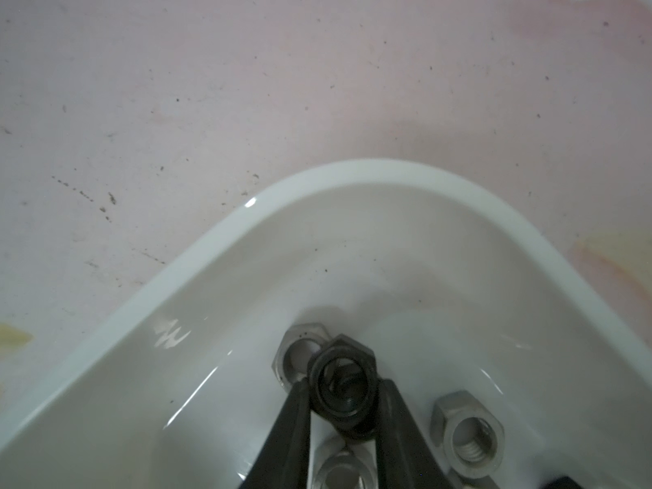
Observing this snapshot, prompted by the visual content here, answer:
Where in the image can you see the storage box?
(224, 237)

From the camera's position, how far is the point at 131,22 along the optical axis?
0.143 m

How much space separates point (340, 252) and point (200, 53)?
4.60 inches

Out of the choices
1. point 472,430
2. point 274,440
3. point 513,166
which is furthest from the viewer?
point 513,166

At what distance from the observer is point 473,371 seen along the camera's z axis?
0.115m

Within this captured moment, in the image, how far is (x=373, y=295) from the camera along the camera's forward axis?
0.392 feet

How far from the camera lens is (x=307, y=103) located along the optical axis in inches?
5.30

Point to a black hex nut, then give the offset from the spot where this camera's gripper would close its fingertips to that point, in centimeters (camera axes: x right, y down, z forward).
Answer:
(342, 372), offset (0.0, -0.8, -0.1)

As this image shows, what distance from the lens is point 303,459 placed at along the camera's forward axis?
0.258 feet

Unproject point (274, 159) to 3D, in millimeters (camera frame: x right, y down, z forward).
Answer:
(-24, -37, 131)

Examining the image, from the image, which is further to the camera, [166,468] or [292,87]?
[292,87]

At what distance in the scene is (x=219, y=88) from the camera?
0.137 m

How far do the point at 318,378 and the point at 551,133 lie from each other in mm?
153

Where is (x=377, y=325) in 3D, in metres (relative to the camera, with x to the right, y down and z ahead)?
(0.023, 0.033, 0.118)

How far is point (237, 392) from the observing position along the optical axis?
0.117m

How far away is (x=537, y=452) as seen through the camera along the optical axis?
110 mm

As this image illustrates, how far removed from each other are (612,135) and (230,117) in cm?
19.1

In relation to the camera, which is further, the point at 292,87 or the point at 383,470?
the point at 292,87

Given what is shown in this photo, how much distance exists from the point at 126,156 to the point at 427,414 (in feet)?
0.565
